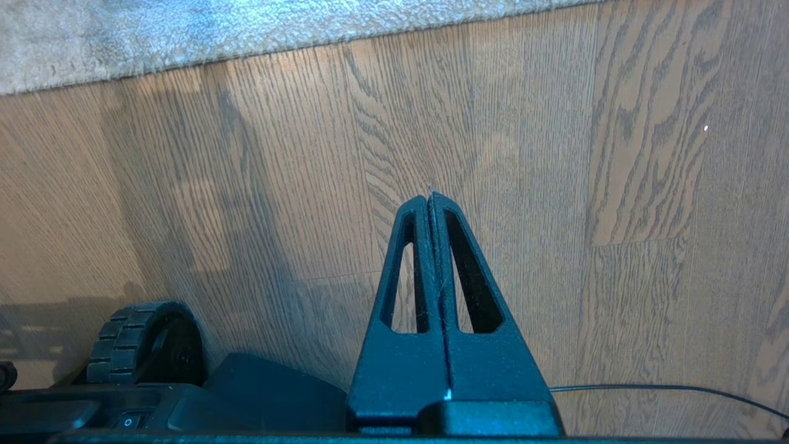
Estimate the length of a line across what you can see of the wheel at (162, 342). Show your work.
True span ≈ 12.7 cm
Endpoints: (96, 341), (201, 343)
Span in pixels = √((201 − 96)² + (343 − 341)²) = 105 px
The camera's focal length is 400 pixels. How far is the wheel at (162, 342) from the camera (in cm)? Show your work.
Depth = focal length × true span ÷ span in pixels = 400 × 12.7 ÷ 105 = 48.4 cm
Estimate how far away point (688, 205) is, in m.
0.458
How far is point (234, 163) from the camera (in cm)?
45.2
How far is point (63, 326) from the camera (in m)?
0.556
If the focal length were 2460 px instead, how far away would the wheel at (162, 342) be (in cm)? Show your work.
Depth = focal length × true span ÷ span in pixels = 2460 × 12.7 ÷ 105 = 297.5 cm
